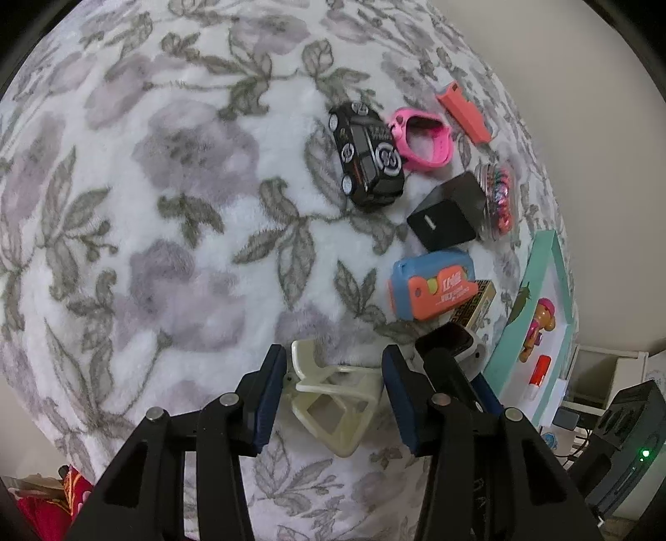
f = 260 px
What's the camera-distance offset of the surface at (287, 209) beyond the flowered blanket at pixel (167, 233), in centimetres?
Answer:
2.6cm
Which sits further from the lens, the surface at (123, 312) or the surface at (360, 232)?
Answer:
the surface at (360, 232)
Compared with the surface at (251, 165), is the surface at (142, 350) farther from the camera? Return a boolean.
Answer:
false
distance from camera to the surface at (472, 295), in centimetres?
Answer:
16.8cm
Please tell me the depth of the surface at (397, 457) as seen from the camera. Answer in centimetres.
Answer:
17.3cm
Next, the distance between the surface at (360, 232) and the surface at (287, 209). Answer in centimetres.
Answer:
4.6cm
